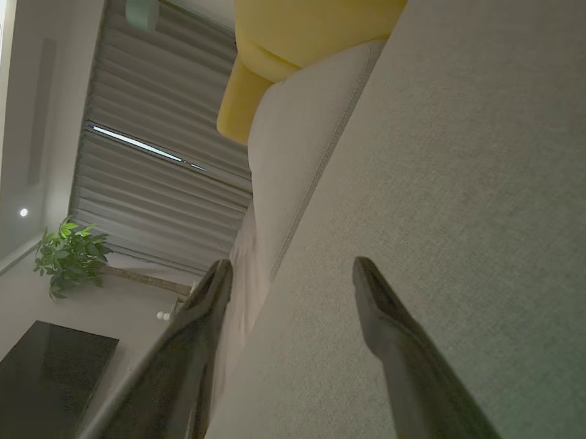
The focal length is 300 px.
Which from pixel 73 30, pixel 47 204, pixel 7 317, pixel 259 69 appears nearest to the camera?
pixel 259 69

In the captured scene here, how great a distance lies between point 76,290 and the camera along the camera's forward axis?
305.2 centimetres

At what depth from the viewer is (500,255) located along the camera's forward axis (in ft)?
0.47

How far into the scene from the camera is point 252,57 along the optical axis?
1810mm

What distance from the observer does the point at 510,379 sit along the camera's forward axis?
12.0cm

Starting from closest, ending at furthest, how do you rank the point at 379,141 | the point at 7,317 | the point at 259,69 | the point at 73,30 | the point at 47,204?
the point at 379,141 → the point at 259,69 → the point at 7,317 → the point at 73,30 → the point at 47,204

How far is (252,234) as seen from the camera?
2965mm

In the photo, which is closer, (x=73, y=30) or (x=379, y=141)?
(x=379, y=141)

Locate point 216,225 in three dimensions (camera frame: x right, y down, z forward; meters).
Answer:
(-1.009, 0.080, 3.949)

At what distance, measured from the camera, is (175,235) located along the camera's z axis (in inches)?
154.28

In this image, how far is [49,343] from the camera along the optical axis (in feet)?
7.62

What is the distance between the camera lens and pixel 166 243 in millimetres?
3942

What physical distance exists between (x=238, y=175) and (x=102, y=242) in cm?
169.0

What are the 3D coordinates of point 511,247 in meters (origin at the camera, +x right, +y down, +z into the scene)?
(0.101, 0.013, 0.139)

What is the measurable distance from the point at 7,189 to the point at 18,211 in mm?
365

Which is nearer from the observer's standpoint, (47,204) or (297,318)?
(297,318)

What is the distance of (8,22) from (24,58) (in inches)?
15.80

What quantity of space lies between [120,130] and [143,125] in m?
0.27

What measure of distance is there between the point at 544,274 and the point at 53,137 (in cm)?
429.0

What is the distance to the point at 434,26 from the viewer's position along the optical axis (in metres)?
0.27

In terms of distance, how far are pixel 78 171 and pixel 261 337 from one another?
13.239 ft

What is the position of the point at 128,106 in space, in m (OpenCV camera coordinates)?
(-1.806, -1.241, 3.349)
